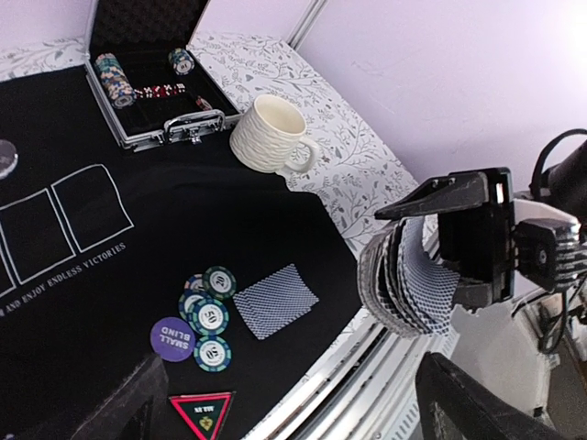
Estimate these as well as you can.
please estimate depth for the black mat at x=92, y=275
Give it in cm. 27.3 cm.
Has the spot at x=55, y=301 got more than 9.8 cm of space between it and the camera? Yes.
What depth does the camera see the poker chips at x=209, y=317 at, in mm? 309 mm.
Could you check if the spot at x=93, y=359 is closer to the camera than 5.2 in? No.
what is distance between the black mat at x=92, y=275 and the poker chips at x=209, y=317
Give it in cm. 13.2 cm.
